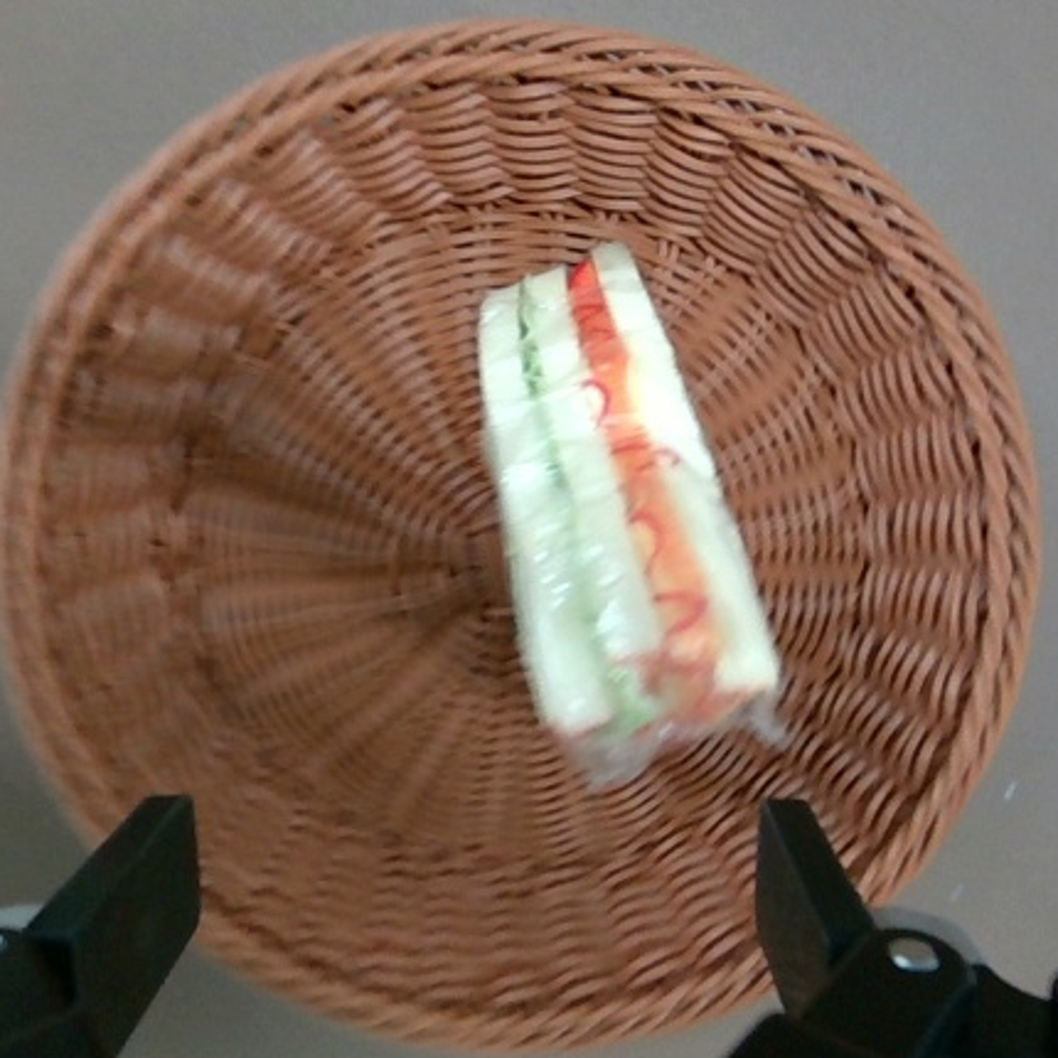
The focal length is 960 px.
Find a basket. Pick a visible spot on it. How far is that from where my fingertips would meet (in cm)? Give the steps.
Where the fingertips would meet: pixel (484, 813), depth ≈ 16.3 cm
Basket: pixel (249, 591), depth ≈ 30.9 cm
Forward = object depth − fingertip depth = 30.9 − 16.3 = 14.6 cm
Right of the fingertips ≈ -8.7 cm
Down from the fingertips ≈ -2.5 cm
Distance = √(forward² + right² + down²) = √(14.6² + (-8.7)² + (-2.5)²) = 17.2 cm
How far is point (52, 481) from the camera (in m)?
0.27
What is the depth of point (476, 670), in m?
0.31
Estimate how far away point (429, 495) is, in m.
0.30
